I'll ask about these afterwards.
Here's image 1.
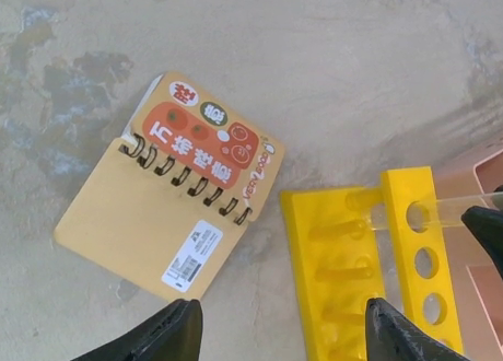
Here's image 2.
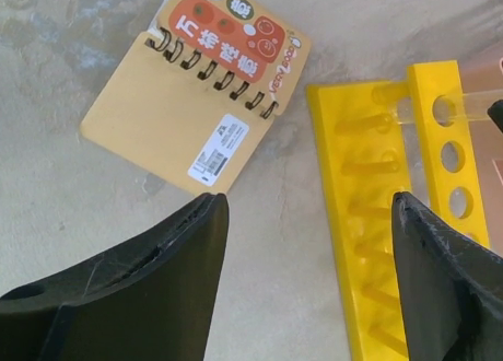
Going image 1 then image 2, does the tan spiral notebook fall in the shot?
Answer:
No.
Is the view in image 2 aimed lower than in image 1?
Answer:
Yes.
